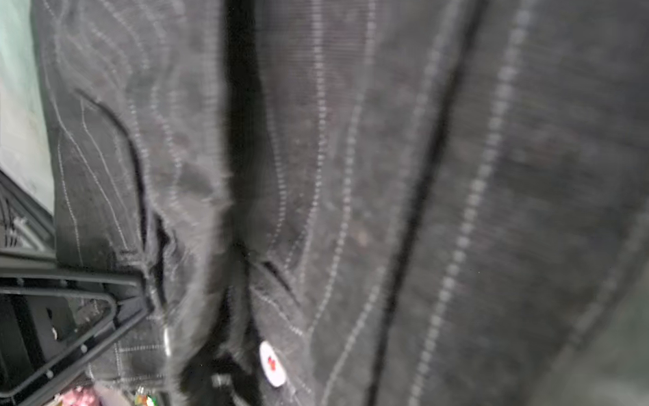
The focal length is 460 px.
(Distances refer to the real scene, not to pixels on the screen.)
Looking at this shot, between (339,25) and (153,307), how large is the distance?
153 millimetres

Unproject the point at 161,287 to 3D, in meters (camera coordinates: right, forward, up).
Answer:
(-0.063, 0.182, -0.032)

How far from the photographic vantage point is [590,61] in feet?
0.150

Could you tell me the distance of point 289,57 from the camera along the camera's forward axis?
0.254ft

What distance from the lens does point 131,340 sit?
0.656 feet

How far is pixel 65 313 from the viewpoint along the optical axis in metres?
0.200

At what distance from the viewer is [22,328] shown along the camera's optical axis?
19.6 centimetres

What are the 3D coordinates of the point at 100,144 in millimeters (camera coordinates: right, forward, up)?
(-81, 174, 19)

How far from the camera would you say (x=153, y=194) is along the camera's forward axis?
0.148m

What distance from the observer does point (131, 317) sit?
0.190 m

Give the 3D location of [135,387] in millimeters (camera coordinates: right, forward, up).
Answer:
(-89, 219, -83)

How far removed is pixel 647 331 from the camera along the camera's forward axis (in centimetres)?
6.5

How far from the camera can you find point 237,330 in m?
0.155
